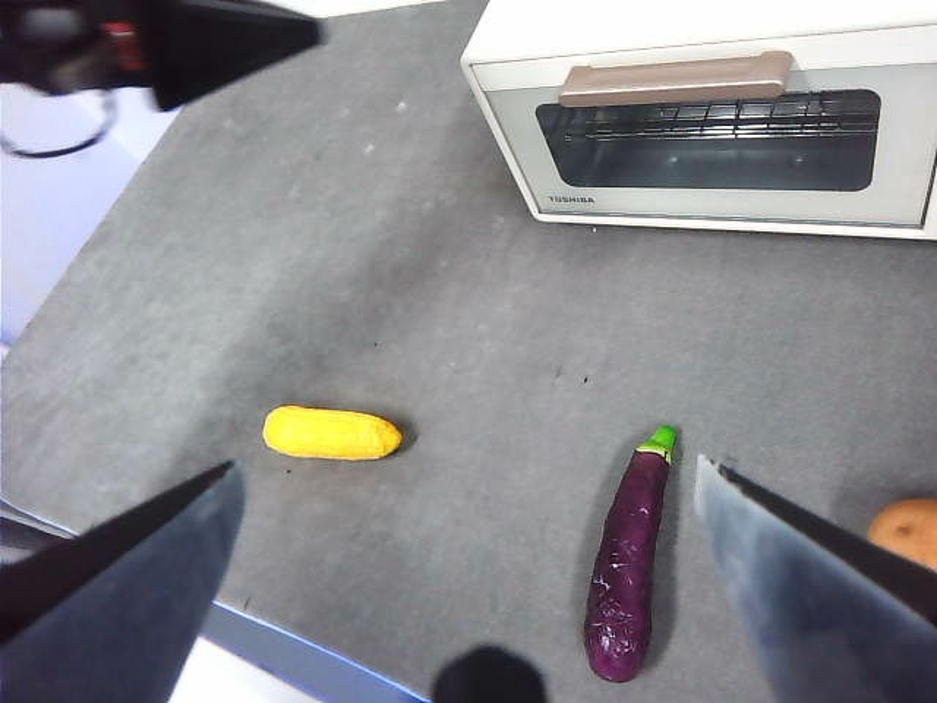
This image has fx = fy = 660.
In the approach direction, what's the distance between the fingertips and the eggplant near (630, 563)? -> 22.2 centimeters
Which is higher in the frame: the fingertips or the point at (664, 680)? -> the fingertips
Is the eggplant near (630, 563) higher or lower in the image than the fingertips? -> lower
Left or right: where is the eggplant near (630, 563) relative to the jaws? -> right
